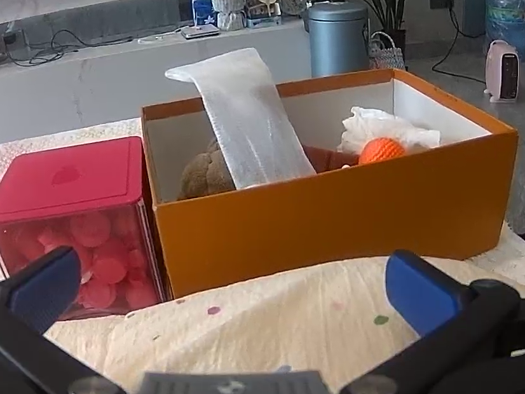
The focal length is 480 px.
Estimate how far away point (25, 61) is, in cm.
185.9
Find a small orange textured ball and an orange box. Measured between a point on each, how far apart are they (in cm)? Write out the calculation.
Small orange textured ball: pixel (374, 144), depth ≈ 36.2 cm
Orange box: pixel (438, 202), depth ≈ 33.6 cm
Offset across the image ≈ 6.2 cm
Depth offset = 36.2 - 33.6 = 2.6 cm
Distance = √(offset across the image² + depth offset²) = √(6.2² + 2.6²) = 6.7 cm
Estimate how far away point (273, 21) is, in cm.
201.1
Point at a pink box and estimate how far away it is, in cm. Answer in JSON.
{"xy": [81, 196], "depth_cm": 30.7}
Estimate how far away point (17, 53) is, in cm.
194.9
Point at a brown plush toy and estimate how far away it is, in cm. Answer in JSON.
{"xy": [204, 176], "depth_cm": 36.4}
